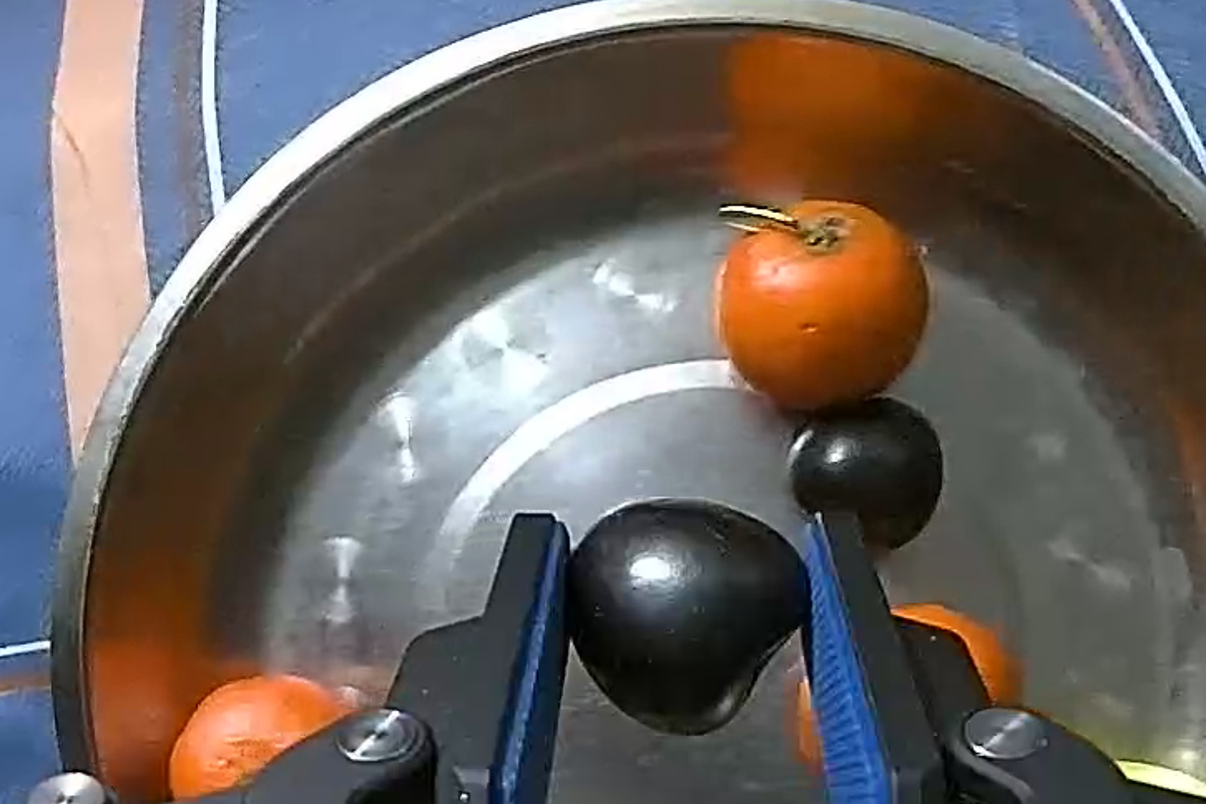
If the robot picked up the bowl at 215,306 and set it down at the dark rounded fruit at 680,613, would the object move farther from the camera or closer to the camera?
closer
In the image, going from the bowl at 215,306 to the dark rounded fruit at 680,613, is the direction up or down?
down
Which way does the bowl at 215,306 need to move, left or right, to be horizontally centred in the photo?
right
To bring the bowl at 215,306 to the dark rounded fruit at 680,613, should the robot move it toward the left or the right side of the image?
right
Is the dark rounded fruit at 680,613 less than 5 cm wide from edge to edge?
yes
